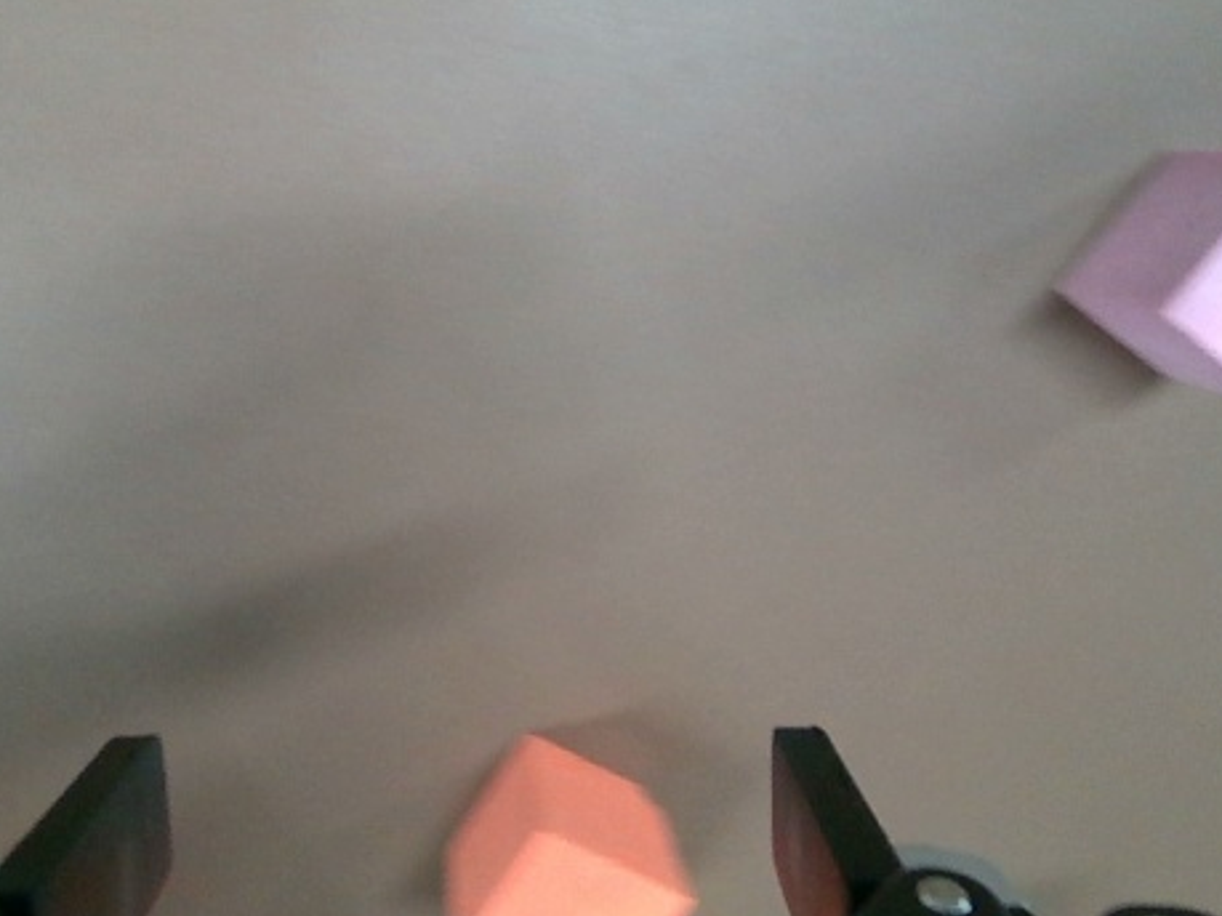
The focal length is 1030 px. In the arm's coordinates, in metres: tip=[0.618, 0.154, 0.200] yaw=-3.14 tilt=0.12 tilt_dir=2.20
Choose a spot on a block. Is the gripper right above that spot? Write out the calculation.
Block: at (568, 885)
Spot straight below the gripper: (463, 414)
Gap right in the picture ~ 0.031 m
Gap up in the picture ~ -0.148 m
Picture right, in the arm's axes = (cos(yaw), sin(yaw)) = (cos(-3.14), sin(-3.14)) = (-1.000, -0.002)
Picture up, in the arm's axes = (-sin(yaw), cos(yaw)) = (0.002, -1.000)
Move = gap right * picture right + gap up * picture up = 0.031 * (-1.000, -0.002) + (-0.148) * (0.002, -1.000) = (-0.031, 0.148) m
New position = tip + move = (0.618, 0.154) + (-0.031, 0.148) = (0.587, 0.302) m
Length of the move = sqrt((-0.031)**2 + 0.148**2) = 0.151 m
Lined up (within 0.02 m)? 0.151 >= 0.02, so no
